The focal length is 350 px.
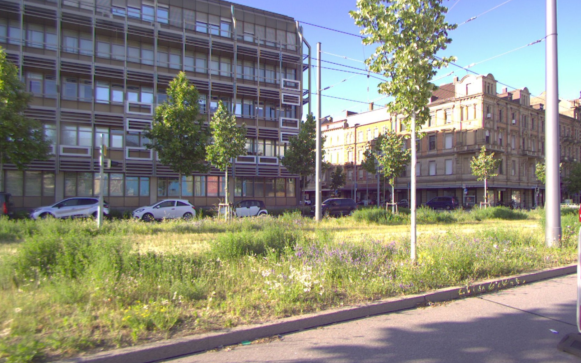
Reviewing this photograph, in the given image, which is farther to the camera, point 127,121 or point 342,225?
point 127,121

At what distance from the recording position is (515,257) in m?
7.12

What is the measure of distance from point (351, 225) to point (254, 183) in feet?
99.7

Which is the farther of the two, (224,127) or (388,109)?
(224,127)

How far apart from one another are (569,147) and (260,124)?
221 feet

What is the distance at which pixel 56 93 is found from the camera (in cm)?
3033

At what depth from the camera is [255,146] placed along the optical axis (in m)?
37.3

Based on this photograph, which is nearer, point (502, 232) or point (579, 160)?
point (502, 232)

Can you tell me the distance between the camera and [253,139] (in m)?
38.5

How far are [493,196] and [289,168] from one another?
119 ft

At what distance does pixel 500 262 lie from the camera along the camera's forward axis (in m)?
6.49

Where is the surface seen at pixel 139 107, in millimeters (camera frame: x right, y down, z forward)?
(-14230, -6701, 33843)

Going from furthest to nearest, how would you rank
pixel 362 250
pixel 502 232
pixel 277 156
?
pixel 277 156, pixel 502 232, pixel 362 250

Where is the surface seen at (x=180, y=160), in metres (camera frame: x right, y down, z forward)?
(-9.06, -1.67, 29.46)

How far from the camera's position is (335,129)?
248 feet

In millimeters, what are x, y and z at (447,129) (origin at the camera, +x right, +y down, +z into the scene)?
(24827, -7832, 55263)

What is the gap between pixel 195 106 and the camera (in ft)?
88.5

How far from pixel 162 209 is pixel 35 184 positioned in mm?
15287

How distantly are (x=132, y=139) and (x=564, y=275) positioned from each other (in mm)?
39576

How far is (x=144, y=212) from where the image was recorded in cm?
2292

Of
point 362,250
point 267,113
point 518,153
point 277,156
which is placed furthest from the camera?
point 518,153

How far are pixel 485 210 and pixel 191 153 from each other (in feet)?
70.1

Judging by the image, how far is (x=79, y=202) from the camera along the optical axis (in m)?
21.4
